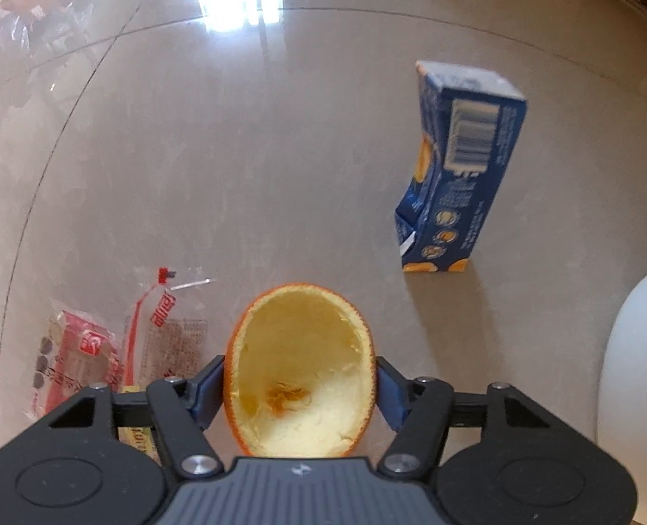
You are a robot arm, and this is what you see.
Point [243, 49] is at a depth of 30.1 cm.
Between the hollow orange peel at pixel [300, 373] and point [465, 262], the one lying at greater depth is point [465, 262].
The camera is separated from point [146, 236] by 22.9 cm.
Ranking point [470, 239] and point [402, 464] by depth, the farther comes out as point [470, 239].
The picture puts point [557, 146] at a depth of 26.9 cm.
